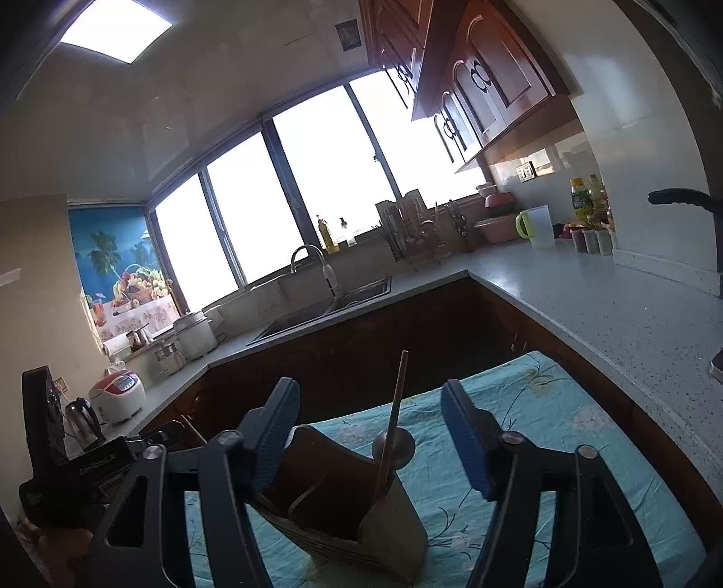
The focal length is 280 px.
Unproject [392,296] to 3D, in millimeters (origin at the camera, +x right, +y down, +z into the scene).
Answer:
(102, -58, 1159)

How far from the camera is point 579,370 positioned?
1.220ft

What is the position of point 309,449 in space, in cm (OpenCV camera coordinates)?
(-5.2, 12.6, 22.6)

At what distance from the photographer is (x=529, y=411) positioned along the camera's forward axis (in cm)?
34.2

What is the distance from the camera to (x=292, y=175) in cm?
174.5

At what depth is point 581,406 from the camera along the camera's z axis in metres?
0.291

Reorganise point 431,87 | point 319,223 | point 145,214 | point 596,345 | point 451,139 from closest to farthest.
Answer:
point 596,345
point 431,87
point 451,139
point 319,223
point 145,214

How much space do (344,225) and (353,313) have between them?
28.81 inches

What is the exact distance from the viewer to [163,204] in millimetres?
1860

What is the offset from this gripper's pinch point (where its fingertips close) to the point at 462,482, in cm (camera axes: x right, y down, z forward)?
(11.7, 17.8, 15.5)

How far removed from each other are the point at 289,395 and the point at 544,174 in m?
1.404

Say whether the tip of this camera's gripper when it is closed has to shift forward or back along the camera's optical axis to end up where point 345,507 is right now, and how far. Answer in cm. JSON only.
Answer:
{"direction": "forward", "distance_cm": 7.5}

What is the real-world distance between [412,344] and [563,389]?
2.866 ft

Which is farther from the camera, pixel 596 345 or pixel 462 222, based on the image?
pixel 462 222

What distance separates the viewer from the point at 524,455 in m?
0.067

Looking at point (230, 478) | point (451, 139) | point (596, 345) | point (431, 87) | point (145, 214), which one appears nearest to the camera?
point (230, 478)

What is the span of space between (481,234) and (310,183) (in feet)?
3.841

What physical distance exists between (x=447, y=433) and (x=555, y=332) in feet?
0.920

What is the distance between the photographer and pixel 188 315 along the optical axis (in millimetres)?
1601

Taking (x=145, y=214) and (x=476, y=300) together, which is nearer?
(x=476, y=300)

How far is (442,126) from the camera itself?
1313 mm

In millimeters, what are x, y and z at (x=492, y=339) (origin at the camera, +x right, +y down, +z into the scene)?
(503, 119, 1042)

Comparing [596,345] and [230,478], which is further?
[596,345]

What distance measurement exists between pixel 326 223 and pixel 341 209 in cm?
19.6

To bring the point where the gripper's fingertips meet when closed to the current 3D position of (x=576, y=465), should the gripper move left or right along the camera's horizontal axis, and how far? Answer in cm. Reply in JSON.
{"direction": "right", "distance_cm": 6.4}

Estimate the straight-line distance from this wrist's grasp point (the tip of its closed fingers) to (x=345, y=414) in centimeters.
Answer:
130.3

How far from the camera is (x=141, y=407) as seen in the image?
96.7cm
